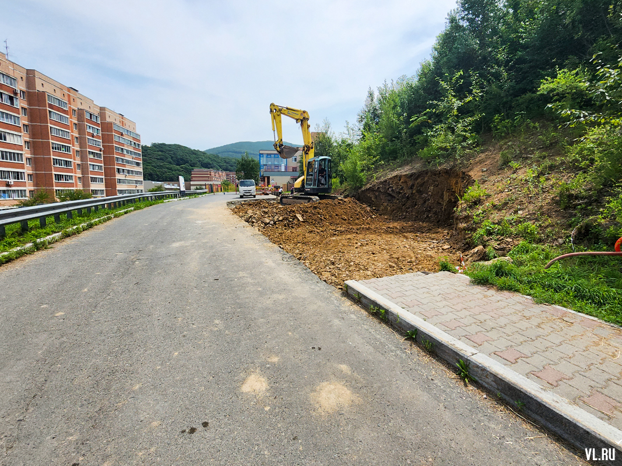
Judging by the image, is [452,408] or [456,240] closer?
[452,408]

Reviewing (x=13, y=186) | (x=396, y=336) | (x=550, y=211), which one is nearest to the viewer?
(x=396, y=336)

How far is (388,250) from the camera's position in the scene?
762 cm

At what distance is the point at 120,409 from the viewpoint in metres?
2.40

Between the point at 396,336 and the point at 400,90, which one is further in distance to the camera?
the point at 400,90

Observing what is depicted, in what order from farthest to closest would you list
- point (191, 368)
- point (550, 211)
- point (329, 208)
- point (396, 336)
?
point (329, 208) → point (550, 211) → point (396, 336) → point (191, 368)

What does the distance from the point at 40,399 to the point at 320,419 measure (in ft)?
7.58

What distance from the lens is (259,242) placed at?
901 cm

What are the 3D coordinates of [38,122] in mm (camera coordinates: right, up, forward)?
(-46113, 18797, 50827)

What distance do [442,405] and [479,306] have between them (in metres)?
1.99

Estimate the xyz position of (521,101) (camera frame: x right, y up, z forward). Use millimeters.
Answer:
(7365, 4625, 10535)

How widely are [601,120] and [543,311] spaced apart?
4.27 metres

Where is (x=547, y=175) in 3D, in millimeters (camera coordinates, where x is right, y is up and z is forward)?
(5681, 1395, 7227)

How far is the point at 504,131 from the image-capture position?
34.6ft

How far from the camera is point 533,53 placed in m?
11.1

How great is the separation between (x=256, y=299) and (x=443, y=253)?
16.4 feet

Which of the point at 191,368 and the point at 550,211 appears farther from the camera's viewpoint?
the point at 550,211

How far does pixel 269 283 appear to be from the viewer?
17.7ft

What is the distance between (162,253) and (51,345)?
4233mm

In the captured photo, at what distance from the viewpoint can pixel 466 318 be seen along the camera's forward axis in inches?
145

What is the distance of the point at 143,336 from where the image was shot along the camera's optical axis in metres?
3.50

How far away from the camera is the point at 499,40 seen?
13.1 metres

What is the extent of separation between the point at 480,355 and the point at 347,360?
4.20 feet
